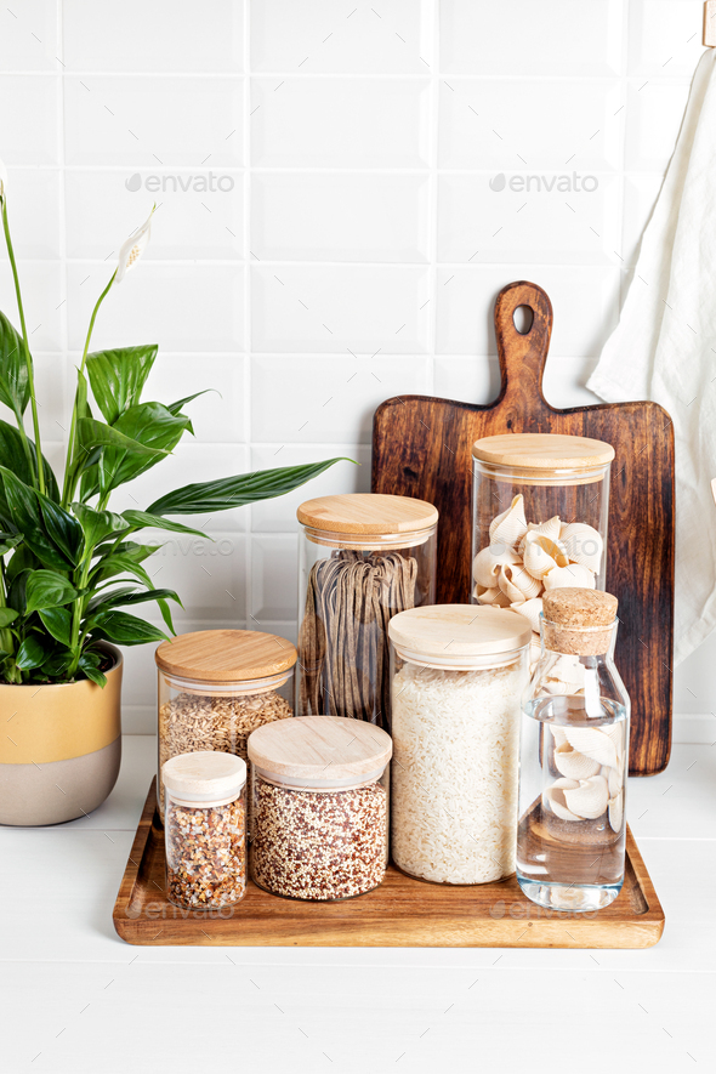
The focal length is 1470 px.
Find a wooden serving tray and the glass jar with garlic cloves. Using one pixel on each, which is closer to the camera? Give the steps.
Wooden serving tray: pixel (375, 910), depth ≈ 99.8 cm
Glass jar with garlic cloves: pixel (538, 518), depth ≈ 111.5 cm
Depths: 99.8 < 111.5
Answer: wooden serving tray
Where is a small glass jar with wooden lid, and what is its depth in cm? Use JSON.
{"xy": [357, 597], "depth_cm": 107.9}
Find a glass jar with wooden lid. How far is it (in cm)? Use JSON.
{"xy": [456, 740], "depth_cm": 100.3}
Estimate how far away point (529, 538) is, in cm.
108.8
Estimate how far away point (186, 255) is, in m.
1.23
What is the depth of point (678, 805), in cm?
118.1
